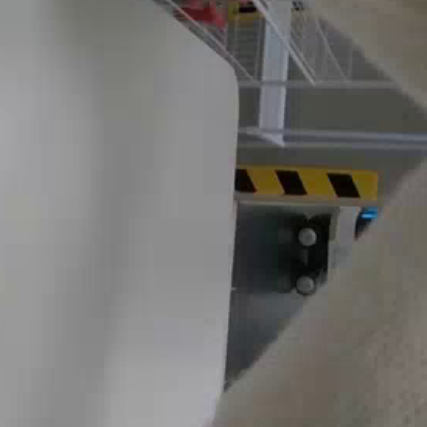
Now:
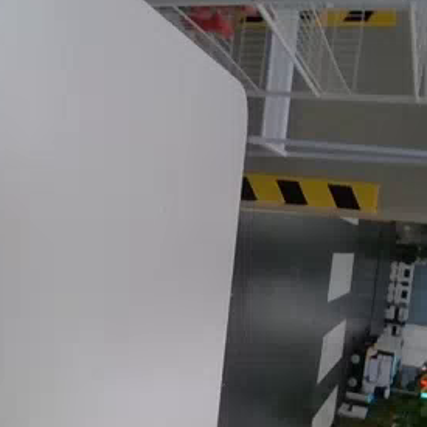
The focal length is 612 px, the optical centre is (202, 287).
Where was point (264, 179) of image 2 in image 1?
[263, 170]
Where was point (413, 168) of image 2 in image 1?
[412, 154]
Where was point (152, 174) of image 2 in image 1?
[145, 160]
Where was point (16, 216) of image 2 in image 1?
[6, 202]
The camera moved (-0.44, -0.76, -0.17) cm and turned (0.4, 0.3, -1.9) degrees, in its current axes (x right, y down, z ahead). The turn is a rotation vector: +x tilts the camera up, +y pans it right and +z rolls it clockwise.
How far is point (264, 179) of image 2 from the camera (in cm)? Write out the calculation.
Match in image 1: (263, 170)
Lens distortion: small
With the camera's turn undone = (263, 170) rotated by (-0.4, -0.3, 1.9) degrees = (263, 177)
Disparity in y = 177 - 179 = -2 px, too small to triangulate
Estimated depth ~ 224.4 cm
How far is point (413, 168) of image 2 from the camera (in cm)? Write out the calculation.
Match in image 1: (412, 154)
Lens distortion: small
With the camera's turn undone = (412, 154) rotated by (-0.4, -0.3, 1.9) degrees = (412, 166)
Disparity in y = 166 - 168 = -2 px, too small to triangulate
Estimated depth ~ 205.0 cm
